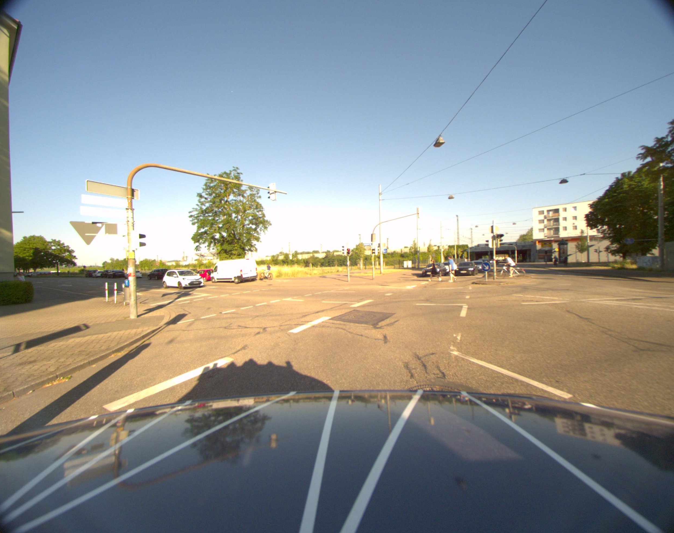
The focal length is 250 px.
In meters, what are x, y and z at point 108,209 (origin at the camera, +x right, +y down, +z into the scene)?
(-7.20, -1.78, 7.78)

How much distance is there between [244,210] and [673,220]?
192 ft

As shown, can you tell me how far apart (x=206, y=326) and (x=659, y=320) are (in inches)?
456

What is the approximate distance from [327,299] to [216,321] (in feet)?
16.0

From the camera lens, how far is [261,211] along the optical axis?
36.0 meters

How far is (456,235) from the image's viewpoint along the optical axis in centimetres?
7263

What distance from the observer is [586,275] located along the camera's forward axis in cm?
2226

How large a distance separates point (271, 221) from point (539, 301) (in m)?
38.2

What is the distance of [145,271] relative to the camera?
52360mm

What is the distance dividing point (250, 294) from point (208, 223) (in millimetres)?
23342

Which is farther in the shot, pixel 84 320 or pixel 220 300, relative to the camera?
pixel 220 300

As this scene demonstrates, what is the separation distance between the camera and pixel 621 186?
34304mm

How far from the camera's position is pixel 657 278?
1755 centimetres

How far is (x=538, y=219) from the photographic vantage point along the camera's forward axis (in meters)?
77.8

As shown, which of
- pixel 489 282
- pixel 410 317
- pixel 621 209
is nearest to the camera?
pixel 410 317

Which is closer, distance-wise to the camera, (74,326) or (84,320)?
(74,326)

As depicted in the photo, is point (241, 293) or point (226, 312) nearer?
point (226, 312)

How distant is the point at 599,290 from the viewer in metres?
11.8

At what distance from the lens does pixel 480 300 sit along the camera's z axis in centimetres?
917

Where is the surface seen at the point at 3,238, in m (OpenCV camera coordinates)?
(-19.43, -1.64, 14.36)

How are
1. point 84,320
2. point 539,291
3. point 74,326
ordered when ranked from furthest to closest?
point 539,291 → point 84,320 → point 74,326

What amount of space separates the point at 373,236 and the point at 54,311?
799 inches

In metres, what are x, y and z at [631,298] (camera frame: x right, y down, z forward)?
(11.04, 1.19, 9.22)
